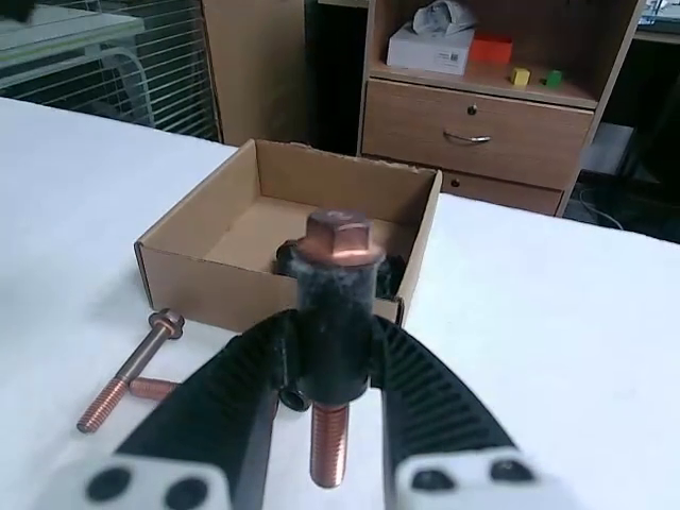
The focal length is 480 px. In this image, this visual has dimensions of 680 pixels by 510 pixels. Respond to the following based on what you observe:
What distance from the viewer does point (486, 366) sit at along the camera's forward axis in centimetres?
27.2

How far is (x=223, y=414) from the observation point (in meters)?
0.090

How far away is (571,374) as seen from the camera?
271 mm

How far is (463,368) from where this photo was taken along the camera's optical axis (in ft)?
0.886

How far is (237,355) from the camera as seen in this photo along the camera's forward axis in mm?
108

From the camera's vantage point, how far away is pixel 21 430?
22.1 cm

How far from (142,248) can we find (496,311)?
8.54 inches

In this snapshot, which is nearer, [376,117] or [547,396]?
[547,396]

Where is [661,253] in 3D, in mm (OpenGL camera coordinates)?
(241, 2, -372)

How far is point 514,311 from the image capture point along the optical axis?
0.311 metres

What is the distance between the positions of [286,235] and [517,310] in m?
0.172

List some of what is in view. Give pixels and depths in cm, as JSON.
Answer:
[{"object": "copper bolt", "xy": [338, 236], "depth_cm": 10.4}, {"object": "black sleeve", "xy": [334, 319], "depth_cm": 11.1}]

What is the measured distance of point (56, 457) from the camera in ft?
0.696

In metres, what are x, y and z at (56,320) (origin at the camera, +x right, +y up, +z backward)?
(-0.170, -0.038, -0.278)

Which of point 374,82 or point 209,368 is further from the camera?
point 374,82

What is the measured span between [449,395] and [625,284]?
0.985 ft

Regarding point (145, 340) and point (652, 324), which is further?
point (652, 324)

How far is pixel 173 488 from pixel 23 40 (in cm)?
95.4
